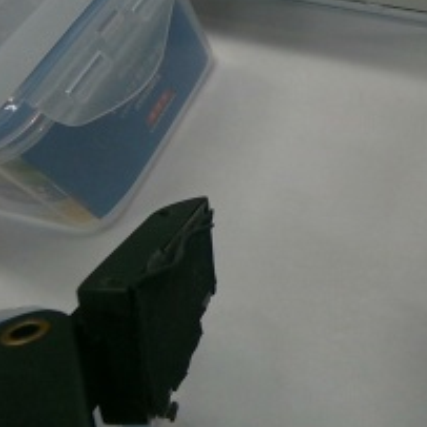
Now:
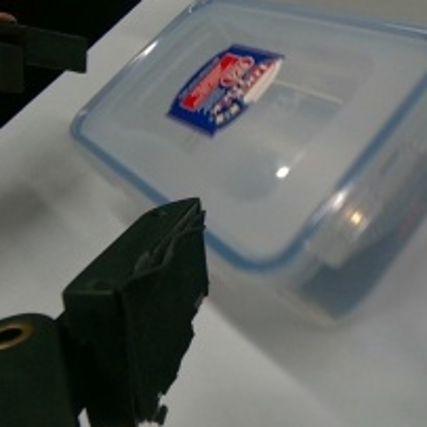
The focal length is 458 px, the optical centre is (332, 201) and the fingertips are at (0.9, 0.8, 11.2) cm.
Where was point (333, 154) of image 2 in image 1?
[47, 27]
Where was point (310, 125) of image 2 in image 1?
[22, 9]
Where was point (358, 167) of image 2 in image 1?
[75, 30]
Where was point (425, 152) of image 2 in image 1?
[150, 22]
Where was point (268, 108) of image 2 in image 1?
out of view
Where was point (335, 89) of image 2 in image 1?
out of view
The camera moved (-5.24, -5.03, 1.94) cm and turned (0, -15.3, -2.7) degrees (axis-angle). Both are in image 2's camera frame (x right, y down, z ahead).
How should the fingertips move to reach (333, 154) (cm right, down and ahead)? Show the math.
Same point in image 1: (47, 27)
Lens distortion: small
With the camera's turn undone = (47, 27) rotated by (0, 15.3, 2.7) degrees = (203, 37)
Shift in x = 203 − 333 = -130 px
Pixels from centre = 203 − 332 = -129 px
Depth = (focal length × move right − pixels from centre × move ahead) ÷ shift = (458 × (-5.24) − (-129) × 1.94) ÷ (-130) = (-2399.92 − (-250.26)) ÷ (-130) = -2149.66 ÷ (-130) = 16.5 cm
Right of the camera = (x − centre x) × depth ÷ focal length = (333 − 332) × 16.5 ÷ 458 = 0.0 cm
Down from the camera = (y − centre y) × depth ÷ focal length = (154 − 201) × 16.5 ÷ 458 = -1.7 cm
From the fingertips = (right, down, depth) − fingertips = (0.0, -1.7, 16.5) − (0.9, 0.8, 11.2) = (-0.9, -2.5, 5.3) cm
If I closed now, would that point be between the fingertips? no
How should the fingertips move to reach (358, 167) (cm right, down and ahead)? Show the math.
Same point in image 1: (75, 30)
Lens distortion: small
With the camera's turn undone = (75, 30) rotated by (0, 15.3, 2.7) degrees = (225, 39)
Shift in x = 225 − 358 = -133 px
Pixels from centre = 225 − 332 = -107 px
Depth = (focal length × move right − pixels from centre × move ahead) ÷ shift = (458 × (-5.24) − (-107) × 1.94) ÷ (-133) = (-2399.92 − (-207.58)) ÷ (-133) = -2192.34 ÷ (-133) = 16.5 cm
Right of the camera = (x − centre x) × depth ÷ focal length = (358 − 332) × 16.5 ÷ 458 = 0.9 cm
Down from the camera = (y − centre y) × depth ÷ focal length = (167 − 201) × 16.5 ÷ 458 = -1.2 cm
From the fingertips = (right, down, depth) − fingertips = (0.9, -1.2, 16.5) − (0.9, 0.8, 11.2) = (0.0, -2.0, 5.3) cm
If I closed now, would that point be between the fingertips? no
